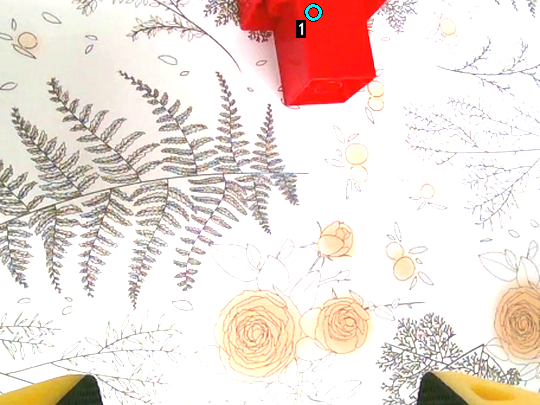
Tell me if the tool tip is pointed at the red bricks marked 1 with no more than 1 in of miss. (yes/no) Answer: no
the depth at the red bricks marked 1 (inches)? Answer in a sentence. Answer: The red bricks marked 1 has a depth from the camera of 7.7 in.
